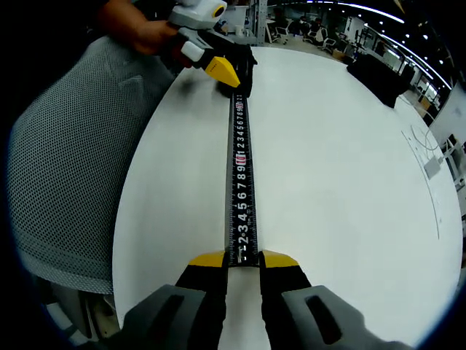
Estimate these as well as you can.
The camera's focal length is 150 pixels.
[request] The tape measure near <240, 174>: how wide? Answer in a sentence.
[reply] I'd estimate 2.5 cm.
